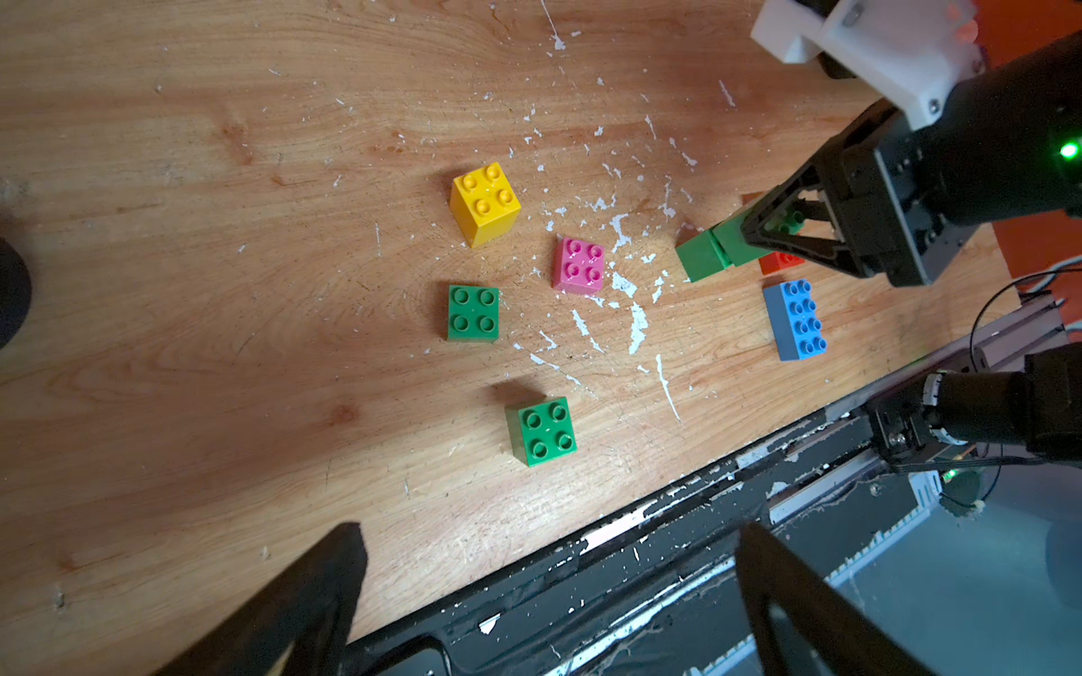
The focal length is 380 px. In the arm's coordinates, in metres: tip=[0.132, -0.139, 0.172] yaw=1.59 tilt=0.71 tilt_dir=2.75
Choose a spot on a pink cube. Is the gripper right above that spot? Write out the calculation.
Pink cube: at (580, 259)
Spot straight below the gripper: (467, 455)
Error right in the picture ≈ 0.072 m
Error up in the picture ≈ 0.124 m
Picture right, in the arm's axes = (cos(yaw), sin(yaw)) = (cos(1.59), sin(1.59)) = (-0.019, 1.000)
Picture up, in the arm's axes = (-sin(yaw), cos(yaw)) = (-1.000, -0.019)
Move = error right × picture right + error up × picture up = 0.072 × (-0.019, 1.000) + 0.124 × (-1.000, -0.019) = (-0.125, 0.070) m
Target = tip + move = (0.132, -0.139) + (-0.125, 0.070) = (0.007, -0.069) m
Length of the move = √((-0.125)² + 0.070²) = 0.143 m
Lined up (within 0.02 m)? 0.143 ≥ 0.02, so no
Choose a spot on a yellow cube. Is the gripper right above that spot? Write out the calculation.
Yellow cube: at (486, 207)
Spot straight below the gripper: (467, 455)
Error right in the picture ≈ 0.002 m
Error up in the picture ≈ 0.140 m
Picture right, in the arm's axes = (cos(yaw), sin(yaw)) = (cos(1.59), sin(1.59)) = (-0.019, 1.000)
Picture up, in the arm's axes = (-sin(yaw), cos(yaw)) = (-1.000, -0.019)
Move = error right × picture right + error up × picture up = 0.002 × (-0.019, 1.000) + 0.140 × (-1.000, -0.019) = (-0.140, -0.001) m
Target = tip + move = (0.132, -0.139) + (-0.140, -0.001) = (-0.008, -0.140) m
Length of the move = √((-0.140)² + (-0.001)²) = 0.140 m
Lined up (within 0.02 m)? 0.140 ≥ 0.02, so no
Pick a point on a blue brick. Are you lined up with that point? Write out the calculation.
Blue brick: at (790, 306)
Spot straight below the gripper: (467, 455)
Error right in the picture ≈ 0.264 m
Error up in the picture ≈ 0.104 m
Picture right, in the arm's axes = (cos(yaw), sin(yaw)) = (cos(1.59), sin(1.59)) = (-0.019, 1.000)
Picture up, in the arm's axes = (-sin(yaw), cos(yaw)) = (-1.000, -0.019)
Move = error right × picture right + error up × picture up = 0.264 × (-0.019, 1.000) + 0.104 × (-1.000, -0.019) = (-0.109, 0.262) m
Target = tip + move = (0.132, -0.139) + (-0.109, 0.262) = (0.023, 0.123) m
Length of the move = √((-0.109)² + 0.262²) = 0.284 m
Lined up (within 0.02 m)? 0.284 ≥ 0.02, so no
